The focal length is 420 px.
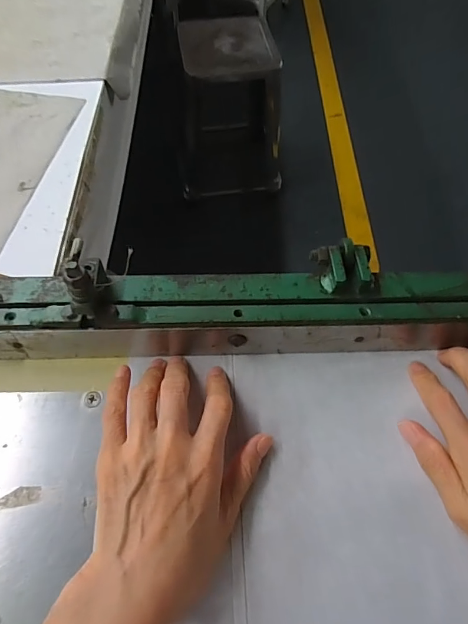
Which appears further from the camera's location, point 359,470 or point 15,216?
point 15,216

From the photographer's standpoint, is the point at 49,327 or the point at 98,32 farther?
the point at 98,32

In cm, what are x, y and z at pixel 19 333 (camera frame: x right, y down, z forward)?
(-15.0, 1.5, 29.4)

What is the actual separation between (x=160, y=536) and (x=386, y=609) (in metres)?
0.144

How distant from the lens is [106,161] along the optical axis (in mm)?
699

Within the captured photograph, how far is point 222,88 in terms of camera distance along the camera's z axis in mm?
1411

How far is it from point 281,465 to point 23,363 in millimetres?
204

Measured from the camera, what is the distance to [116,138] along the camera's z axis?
0.766m

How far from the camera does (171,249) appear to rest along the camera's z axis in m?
1.666

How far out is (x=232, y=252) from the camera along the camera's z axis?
5.433 ft

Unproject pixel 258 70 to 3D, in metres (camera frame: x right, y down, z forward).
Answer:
(0.073, -0.716, 1.248)

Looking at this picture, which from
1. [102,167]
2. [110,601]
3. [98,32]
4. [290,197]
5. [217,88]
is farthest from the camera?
[290,197]

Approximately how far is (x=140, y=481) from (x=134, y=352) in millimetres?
112

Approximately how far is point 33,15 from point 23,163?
42.1 centimetres

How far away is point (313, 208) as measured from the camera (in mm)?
1587

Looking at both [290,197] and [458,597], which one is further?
[290,197]

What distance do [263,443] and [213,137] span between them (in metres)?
1.371

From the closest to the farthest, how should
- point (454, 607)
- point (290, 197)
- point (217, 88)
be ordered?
point (454, 607), point (217, 88), point (290, 197)

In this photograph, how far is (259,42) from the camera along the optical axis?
1297 millimetres

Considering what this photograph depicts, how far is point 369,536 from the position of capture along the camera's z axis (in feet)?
0.874

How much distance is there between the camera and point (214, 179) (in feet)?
5.036

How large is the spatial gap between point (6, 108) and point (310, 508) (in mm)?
714

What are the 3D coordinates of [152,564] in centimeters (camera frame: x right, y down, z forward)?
(-4.1, 12.8, 21.3)
